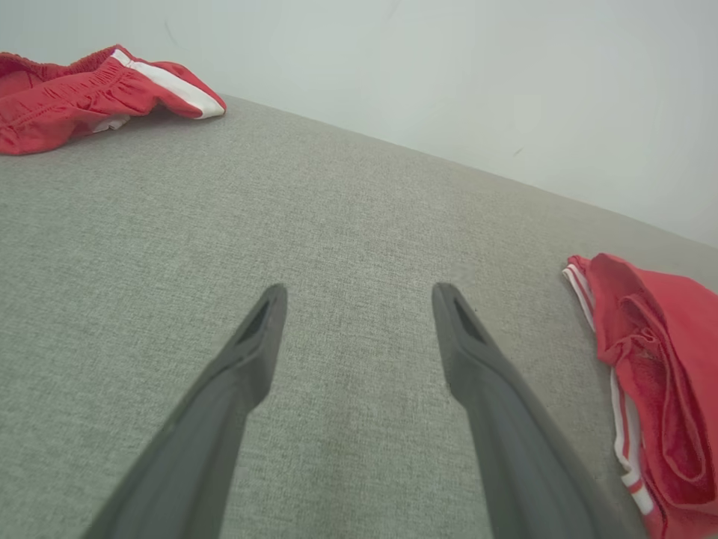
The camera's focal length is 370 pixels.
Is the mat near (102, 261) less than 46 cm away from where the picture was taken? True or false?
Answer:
true
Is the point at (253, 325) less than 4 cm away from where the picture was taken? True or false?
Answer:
false
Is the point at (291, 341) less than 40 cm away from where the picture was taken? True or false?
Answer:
true
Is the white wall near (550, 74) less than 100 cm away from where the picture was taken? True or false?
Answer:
true
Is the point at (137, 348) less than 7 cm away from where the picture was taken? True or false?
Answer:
false
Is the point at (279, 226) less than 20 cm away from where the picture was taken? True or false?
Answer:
false
